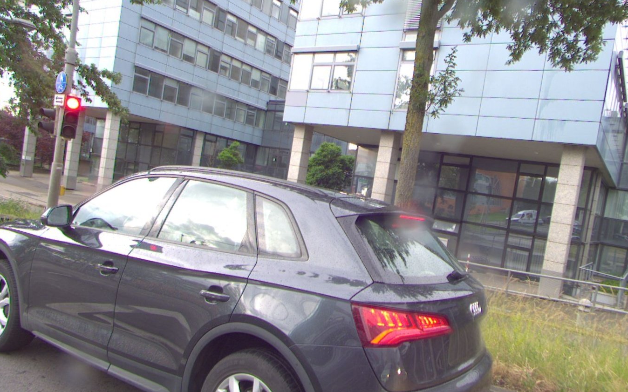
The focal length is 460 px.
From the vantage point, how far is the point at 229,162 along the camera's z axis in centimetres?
3662

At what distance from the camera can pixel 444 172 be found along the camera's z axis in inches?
988

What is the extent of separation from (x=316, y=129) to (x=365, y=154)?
15.5 ft

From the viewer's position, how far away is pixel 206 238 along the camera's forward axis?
3447 millimetres

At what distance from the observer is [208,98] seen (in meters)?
39.5

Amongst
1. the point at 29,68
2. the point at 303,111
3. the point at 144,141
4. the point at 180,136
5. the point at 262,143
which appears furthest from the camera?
the point at 262,143

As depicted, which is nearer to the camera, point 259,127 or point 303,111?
point 303,111

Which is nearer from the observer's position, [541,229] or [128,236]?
[128,236]

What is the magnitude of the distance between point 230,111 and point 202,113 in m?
5.42

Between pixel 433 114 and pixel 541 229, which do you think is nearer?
pixel 433 114

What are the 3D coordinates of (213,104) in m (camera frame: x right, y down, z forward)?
(-8.52, -7.53, 39.99)

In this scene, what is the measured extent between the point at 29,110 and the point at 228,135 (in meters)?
27.1

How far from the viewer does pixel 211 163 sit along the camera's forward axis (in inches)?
1478

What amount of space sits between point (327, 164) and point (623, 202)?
18.2 metres

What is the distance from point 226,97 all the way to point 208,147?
4.66 meters

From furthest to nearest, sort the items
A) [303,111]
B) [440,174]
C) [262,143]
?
1. [262,143]
2. [440,174]
3. [303,111]

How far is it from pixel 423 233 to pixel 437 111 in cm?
361

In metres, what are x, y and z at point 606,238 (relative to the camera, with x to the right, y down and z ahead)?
(17.98, 2.50, 27.22)

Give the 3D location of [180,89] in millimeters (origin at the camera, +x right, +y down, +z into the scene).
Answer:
(-11656, -8943, 41363)

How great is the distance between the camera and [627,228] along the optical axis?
26.7 m

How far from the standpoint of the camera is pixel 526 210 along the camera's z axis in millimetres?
21901

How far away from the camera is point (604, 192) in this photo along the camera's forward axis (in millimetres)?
25592

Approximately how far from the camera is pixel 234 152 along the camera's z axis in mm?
37415
